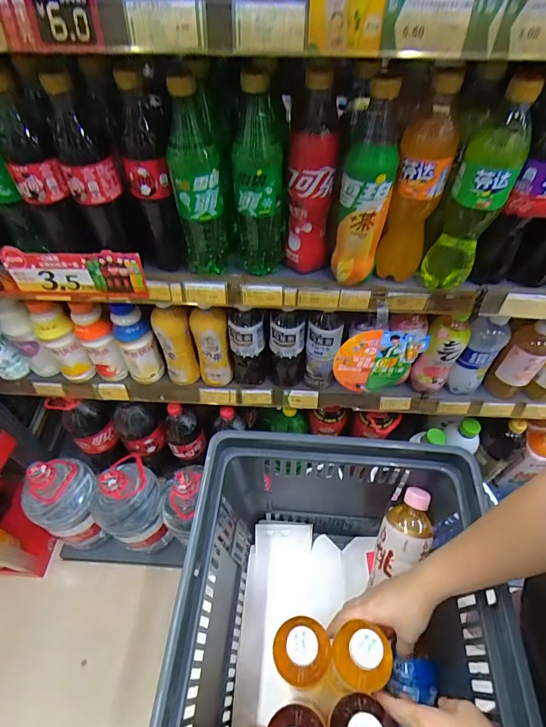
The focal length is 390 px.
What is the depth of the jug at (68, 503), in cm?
94.9
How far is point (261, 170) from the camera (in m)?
0.463
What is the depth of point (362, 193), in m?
0.446
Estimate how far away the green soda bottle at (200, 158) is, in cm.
49.0
